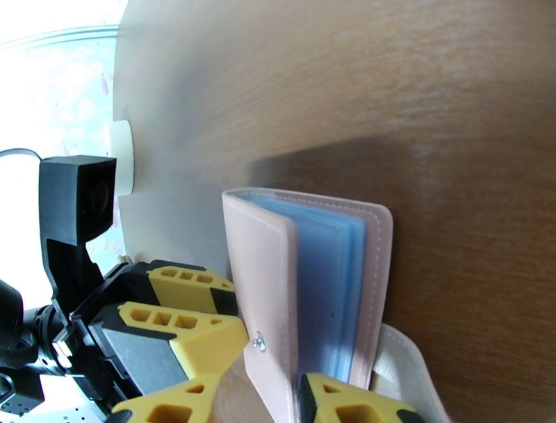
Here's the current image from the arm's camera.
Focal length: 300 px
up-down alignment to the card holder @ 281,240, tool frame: up by 4.5 cm
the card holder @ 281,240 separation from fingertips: 4.7 cm
